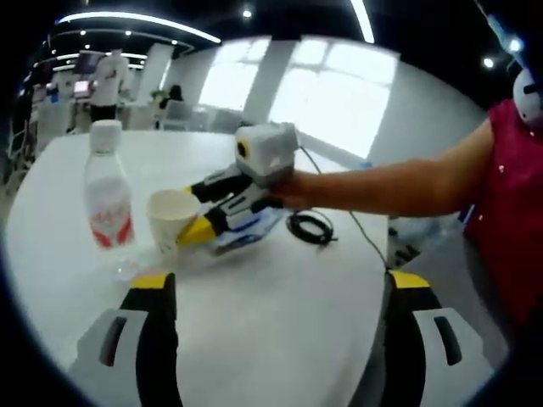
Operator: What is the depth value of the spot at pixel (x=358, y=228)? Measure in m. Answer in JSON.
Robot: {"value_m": 0.520}
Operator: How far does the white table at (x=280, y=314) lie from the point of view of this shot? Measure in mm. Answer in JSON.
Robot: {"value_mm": 195}
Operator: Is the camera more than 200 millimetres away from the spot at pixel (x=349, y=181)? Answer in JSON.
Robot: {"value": true}
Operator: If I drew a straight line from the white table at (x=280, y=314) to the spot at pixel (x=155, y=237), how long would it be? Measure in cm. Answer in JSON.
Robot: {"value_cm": 18.3}
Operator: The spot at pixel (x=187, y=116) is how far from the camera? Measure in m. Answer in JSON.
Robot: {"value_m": 2.345}
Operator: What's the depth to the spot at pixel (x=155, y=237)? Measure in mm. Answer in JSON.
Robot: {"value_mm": 182}
